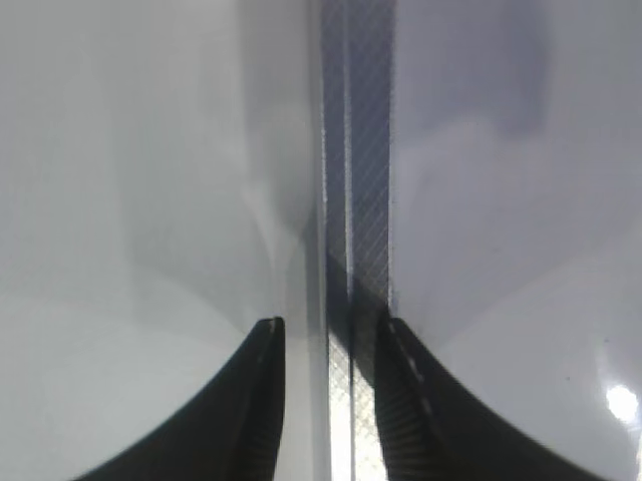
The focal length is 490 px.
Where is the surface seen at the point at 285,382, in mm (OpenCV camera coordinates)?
(-9, 37, 116)

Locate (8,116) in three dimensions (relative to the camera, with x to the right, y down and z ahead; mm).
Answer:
(-67, -23, 107)

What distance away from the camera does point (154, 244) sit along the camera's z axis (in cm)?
11.8

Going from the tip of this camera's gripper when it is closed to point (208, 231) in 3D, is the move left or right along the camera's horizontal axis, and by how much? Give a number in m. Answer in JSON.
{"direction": "left", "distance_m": 0.030}

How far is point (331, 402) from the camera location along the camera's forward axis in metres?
0.124

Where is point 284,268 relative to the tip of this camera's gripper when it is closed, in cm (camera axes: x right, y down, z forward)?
(-1.2, -2.1, 0.3)

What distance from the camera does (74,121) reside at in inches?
4.29

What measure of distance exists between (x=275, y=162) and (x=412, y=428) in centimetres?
6.5

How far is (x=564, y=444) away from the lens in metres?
0.141

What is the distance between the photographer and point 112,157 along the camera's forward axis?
11.2 cm

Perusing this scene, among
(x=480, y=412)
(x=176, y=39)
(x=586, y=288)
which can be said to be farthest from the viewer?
(x=586, y=288)

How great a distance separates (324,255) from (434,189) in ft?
0.101

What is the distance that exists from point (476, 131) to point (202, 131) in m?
0.064

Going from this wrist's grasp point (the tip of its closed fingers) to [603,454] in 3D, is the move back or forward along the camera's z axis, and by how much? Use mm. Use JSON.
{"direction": "forward", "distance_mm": 24}

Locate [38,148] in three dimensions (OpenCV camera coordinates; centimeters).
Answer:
(-6.2, -1.7, 10.9)

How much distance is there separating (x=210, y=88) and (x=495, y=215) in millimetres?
75

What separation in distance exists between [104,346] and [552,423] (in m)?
0.122

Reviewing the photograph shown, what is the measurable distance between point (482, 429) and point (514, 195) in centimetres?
6.7

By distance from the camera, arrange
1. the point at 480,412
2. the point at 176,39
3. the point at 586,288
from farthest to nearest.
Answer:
the point at 586,288
the point at 176,39
the point at 480,412

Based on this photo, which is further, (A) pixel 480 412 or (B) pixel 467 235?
(B) pixel 467 235

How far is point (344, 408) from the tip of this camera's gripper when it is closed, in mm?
16

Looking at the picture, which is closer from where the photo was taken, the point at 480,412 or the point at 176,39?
the point at 480,412

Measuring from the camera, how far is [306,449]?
132mm

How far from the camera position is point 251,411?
79 mm

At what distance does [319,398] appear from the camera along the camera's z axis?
0.417ft

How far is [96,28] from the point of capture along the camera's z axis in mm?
105
